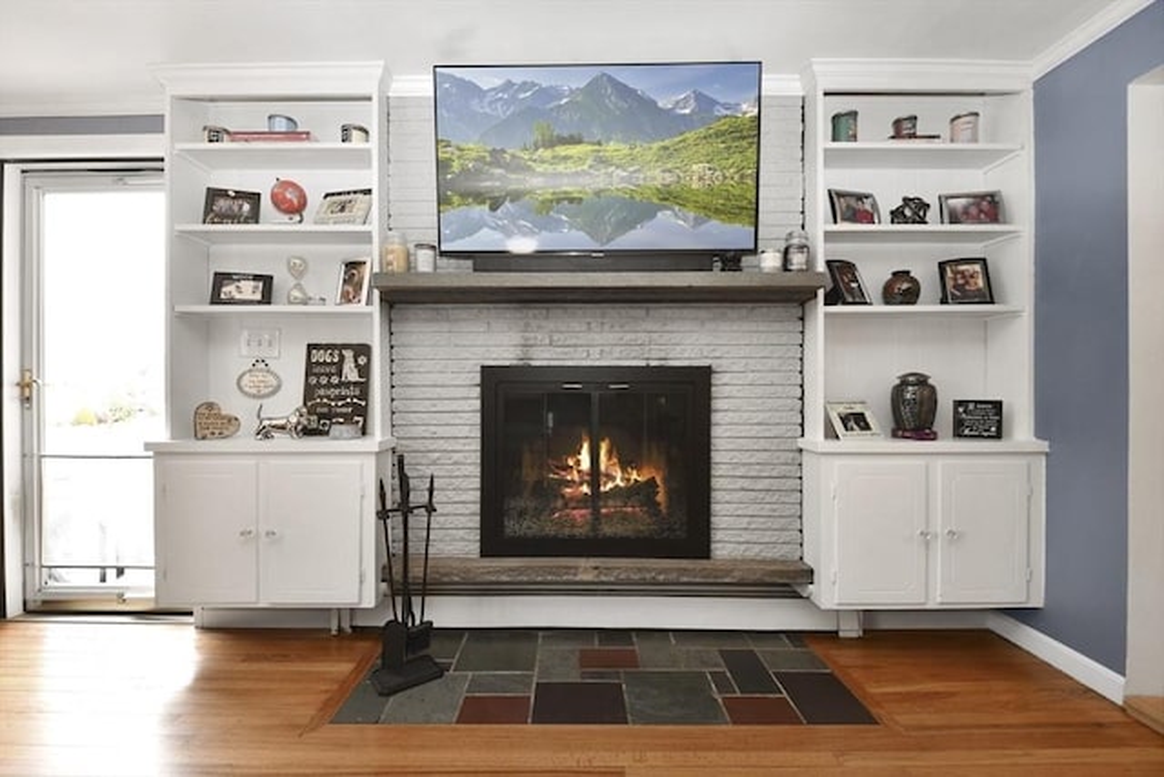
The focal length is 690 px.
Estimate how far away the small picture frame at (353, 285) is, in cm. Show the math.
Endpoints: (353, 259), (353, 305)
True size ≈ 20.3 cm
Size in the image = 305 - 259 = 46 px
Depth = focal length * true size / size in the image = 690 * 20.3 / 46 = 304.5 cm
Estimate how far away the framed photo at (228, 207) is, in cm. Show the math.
Endpoints: (204, 205), (260, 209)
True size ≈ 25.4 cm
Size in the image = sqrt((260 - 204)^2 + (209 - 205)^2) = 56 px
Depth = focal length * true size / size in the image = 690 * 25.4 / 56 = 313.0 cm
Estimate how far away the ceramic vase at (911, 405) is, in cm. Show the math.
Endpoints: (914, 372), (914, 439)
True size ≈ 29.3 cm
Size in the image = 439 - 372 = 67 px
Depth = focal length * true size / size in the image = 690 * 29.3 / 67 = 301.7 cm
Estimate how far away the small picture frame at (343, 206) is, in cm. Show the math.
Endpoints: (318, 205), (371, 206)
True size ≈ 24.1 cm
Size in the image = sqrt((371 - 318)^2 + (206 - 205)^2) = 53 px
Depth = focal length * true size / size in the image = 690 * 24.1 / 53 = 313.8 cm
